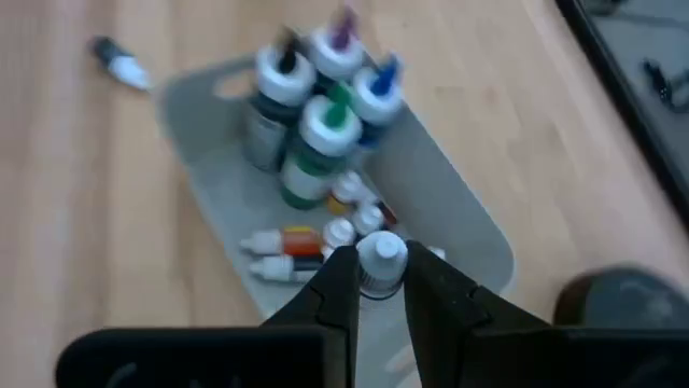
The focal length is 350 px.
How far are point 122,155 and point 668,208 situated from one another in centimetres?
52.7

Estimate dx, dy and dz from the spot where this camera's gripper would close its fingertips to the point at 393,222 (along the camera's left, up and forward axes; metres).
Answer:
(-0.024, -0.003, 0.149)

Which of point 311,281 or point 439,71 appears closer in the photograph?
point 311,281

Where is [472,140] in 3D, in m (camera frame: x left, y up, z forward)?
(-0.122, 0.051, 0.342)

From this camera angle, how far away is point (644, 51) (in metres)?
2.207

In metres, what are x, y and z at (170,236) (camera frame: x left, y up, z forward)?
(0.115, -0.028, 0.230)

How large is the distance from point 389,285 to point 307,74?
13.3cm

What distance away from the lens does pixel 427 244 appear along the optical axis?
256mm

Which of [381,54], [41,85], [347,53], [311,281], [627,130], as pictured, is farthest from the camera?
[627,130]

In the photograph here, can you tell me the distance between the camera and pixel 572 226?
1.088 ft

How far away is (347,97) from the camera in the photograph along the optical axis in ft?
0.575

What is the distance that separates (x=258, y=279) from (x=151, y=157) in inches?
4.55

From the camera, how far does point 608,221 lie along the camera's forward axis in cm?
34.8

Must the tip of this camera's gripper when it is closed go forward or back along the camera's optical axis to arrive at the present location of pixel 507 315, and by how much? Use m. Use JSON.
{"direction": "back", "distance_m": 0.045}

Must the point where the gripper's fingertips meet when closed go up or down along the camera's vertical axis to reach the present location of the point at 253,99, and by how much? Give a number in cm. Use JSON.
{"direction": "up", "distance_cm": 7.2}

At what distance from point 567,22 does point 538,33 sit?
71 mm

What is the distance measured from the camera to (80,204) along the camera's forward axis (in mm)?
223

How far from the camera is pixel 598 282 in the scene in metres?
0.278

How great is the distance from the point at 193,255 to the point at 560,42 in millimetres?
503

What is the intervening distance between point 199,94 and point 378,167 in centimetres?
13.3

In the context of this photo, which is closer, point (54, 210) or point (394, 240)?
point (394, 240)

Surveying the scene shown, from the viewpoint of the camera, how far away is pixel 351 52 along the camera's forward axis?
8.05 inches

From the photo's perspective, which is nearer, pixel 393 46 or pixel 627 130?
pixel 393 46

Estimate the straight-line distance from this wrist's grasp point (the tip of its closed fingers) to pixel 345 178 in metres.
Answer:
0.125

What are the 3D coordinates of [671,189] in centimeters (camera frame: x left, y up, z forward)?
(-35.8, 0.5, 38.6)

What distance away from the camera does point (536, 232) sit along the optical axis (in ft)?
1.037

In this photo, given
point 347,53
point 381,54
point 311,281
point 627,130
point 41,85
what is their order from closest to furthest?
point 311,281
point 347,53
point 41,85
point 381,54
point 627,130
